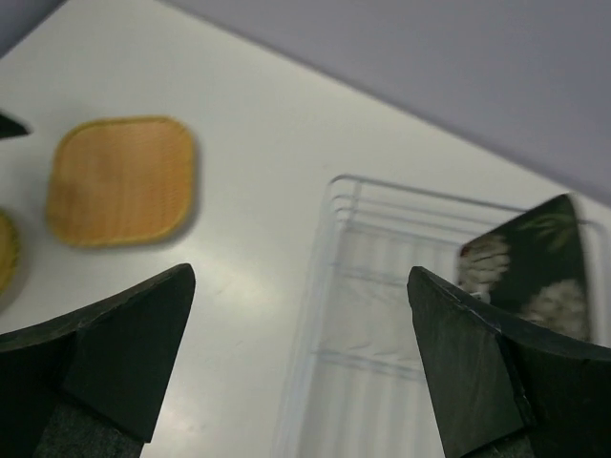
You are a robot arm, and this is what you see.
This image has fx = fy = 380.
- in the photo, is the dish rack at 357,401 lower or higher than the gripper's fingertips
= lower
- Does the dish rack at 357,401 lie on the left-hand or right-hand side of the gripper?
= right
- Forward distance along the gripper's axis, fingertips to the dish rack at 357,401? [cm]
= 4.2
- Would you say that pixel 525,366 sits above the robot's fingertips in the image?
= no
